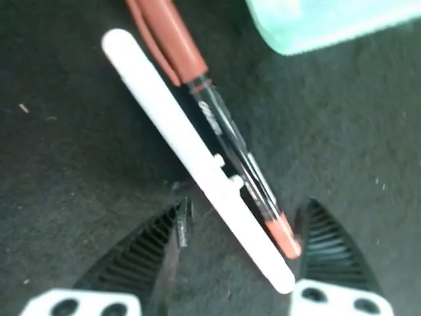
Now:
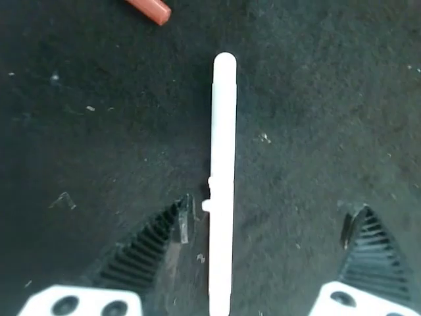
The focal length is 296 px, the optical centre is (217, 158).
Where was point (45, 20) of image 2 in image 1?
out of view
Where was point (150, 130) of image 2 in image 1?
[87, 150]
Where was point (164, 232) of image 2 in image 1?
on the gripper
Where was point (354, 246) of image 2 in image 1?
on the gripper
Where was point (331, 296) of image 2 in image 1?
on the gripper
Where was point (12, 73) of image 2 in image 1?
out of view
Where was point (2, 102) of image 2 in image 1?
out of view
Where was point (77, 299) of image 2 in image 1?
on the gripper
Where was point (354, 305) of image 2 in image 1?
on the gripper
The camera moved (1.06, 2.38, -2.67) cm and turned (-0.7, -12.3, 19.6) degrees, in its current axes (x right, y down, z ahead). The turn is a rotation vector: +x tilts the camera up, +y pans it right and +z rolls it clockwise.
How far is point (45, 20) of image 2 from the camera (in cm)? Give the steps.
In image 1: out of view, so can't triangulate
Depth by eye: about 14.4 cm
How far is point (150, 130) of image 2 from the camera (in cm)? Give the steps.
In image 1: (87, 150)
Lens distortion: small
With the camera's turn undone = (87, 150) rotated by (0.7, 12.3, -19.6) degrees = (160, 178)
Shift in y = 178 - 130 = 48 px
Pixels from centre = 178 - 158 = 20 px
Depth = (focal length * move down - pixels from centre * move ahead) / shift = (296 * 2.38 - 20 * (-2.67)) / 48 = (704.48 - (-53.4)) / 48 = 757.88 / 48 = 15.8 cm
